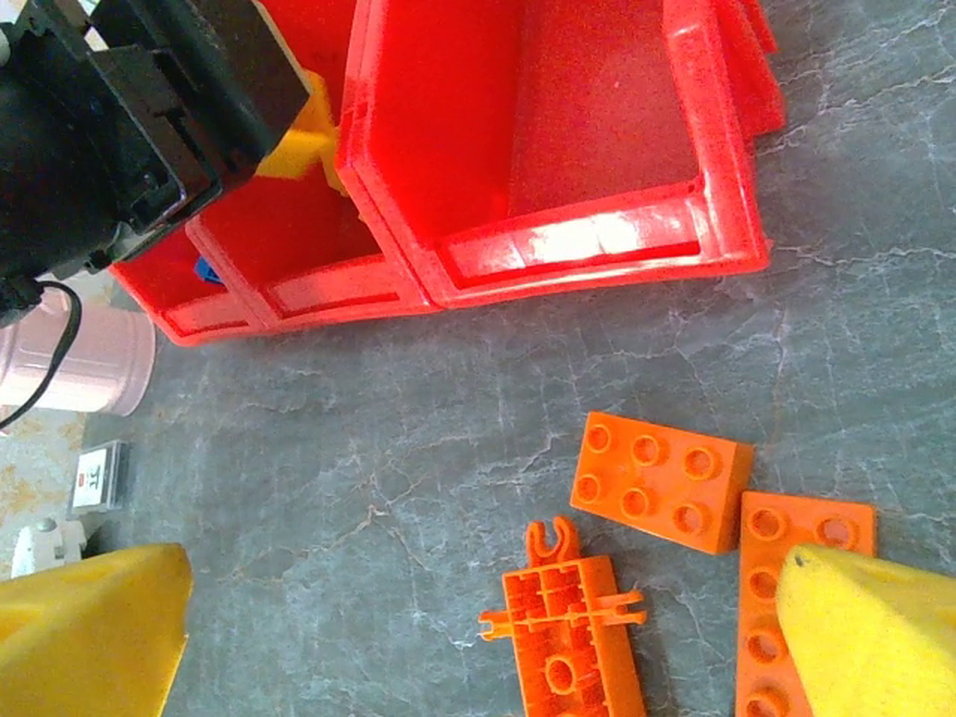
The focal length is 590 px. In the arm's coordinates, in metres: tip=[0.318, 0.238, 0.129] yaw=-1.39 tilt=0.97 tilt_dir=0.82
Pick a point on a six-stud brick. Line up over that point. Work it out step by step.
Six-stud brick: pixel (662, 481)
Where the gripper would land: (707, 549)
Offset right in the image ~ -0.011 m
Offset up in the image ~ 0.018 m
Image right, in the arm's axes = (cos(yaw), sin(yaw)) = (cos(-1.39), sin(-1.39)) = (0.180, -0.984)
Image up, in the arm's axes = (-sin(yaw), cos(yaw)) = (0.984, 0.180)
Move = offset right * image right + offset up * image up = -0.011 * (0.180, -0.984) + 0.018 * (0.984, 0.180) = (0.016, 0.014) m
New position = tip + move = (0.318, 0.238) + (0.016, 0.014) = (0.334, 0.252) m
Length of the move = sqrt(0.016**2 + 0.014**2) = 0.021 m
Already lined up (within 0.02 m)? 0.021 >= 0.02, so no
